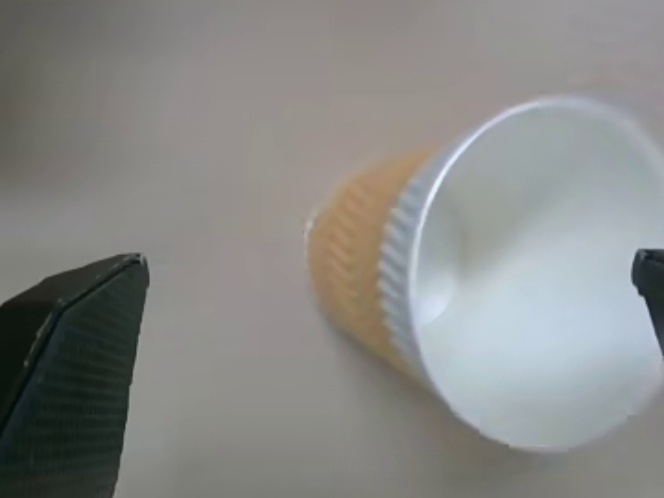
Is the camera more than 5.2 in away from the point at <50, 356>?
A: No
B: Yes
A: No
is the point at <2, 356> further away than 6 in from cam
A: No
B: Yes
A: No
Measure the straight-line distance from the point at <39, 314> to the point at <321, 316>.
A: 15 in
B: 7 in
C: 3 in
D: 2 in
B: 7 in
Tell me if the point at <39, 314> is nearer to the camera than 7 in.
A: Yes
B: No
A: Yes
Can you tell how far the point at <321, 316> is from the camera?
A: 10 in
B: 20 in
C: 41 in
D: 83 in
A: 10 in
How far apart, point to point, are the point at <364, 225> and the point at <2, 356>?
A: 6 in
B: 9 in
A: 6 in
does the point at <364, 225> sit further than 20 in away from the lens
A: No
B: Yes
A: No
